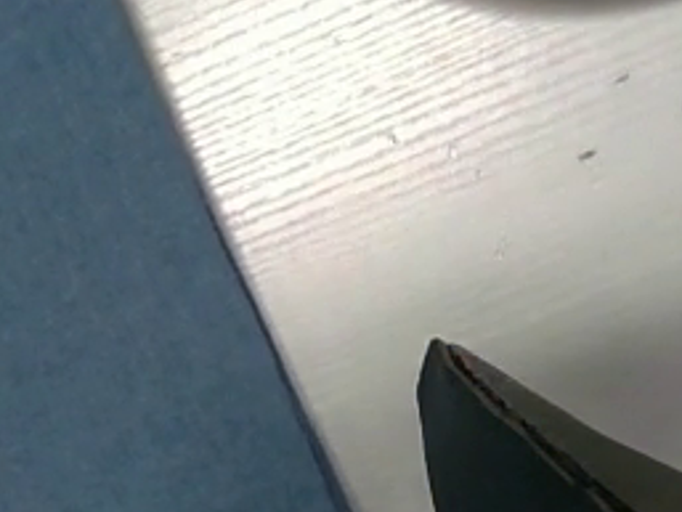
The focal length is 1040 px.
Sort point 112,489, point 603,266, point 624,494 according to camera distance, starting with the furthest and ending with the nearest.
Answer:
point 112,489, point 603,266, point 624,494

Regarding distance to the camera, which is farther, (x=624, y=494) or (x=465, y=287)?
(x=465, y=287)

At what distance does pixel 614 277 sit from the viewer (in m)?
0.292

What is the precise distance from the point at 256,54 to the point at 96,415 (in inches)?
4.69

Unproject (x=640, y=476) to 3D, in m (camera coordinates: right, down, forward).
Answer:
(0.027, 0.020, 0.101)

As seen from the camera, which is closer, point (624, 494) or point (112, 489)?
point (624, 494)

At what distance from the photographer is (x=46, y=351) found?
314mm

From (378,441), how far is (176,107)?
0.114 m

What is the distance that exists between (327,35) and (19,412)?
5.86 inches

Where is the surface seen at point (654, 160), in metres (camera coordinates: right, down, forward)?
(0.082, -0.025, 0.289)

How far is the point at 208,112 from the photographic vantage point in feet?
1.001

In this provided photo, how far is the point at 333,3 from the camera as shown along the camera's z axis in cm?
29.8

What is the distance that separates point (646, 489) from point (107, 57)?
0.242 metres

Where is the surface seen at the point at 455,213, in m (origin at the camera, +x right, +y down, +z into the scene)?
(0.031, -0.012, 0.297)

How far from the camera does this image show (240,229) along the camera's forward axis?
1.004ft

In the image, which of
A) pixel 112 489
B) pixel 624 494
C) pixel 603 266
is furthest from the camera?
pixel 112 489

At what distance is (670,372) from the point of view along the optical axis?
29.2 cm

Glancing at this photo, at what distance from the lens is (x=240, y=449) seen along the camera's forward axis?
0.307 m

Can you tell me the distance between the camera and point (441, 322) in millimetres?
299

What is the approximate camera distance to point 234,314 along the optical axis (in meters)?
0.304

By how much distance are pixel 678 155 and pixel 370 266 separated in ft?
0.282

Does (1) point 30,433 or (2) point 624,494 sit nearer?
(2) point 624,494

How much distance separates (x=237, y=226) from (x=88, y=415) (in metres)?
0.075
